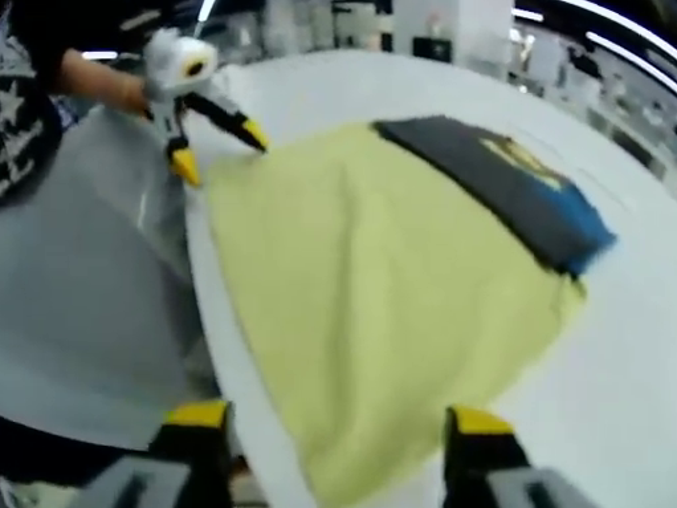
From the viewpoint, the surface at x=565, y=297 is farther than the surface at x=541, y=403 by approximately 4.6 cm.
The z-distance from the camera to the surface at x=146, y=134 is 35.8 cm.
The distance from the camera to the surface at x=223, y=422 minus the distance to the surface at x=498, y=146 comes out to -26.0 cm.
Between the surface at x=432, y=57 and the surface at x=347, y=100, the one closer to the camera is the surface at x=347, y=100.
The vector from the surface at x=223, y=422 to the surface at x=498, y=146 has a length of 44.1 cm.
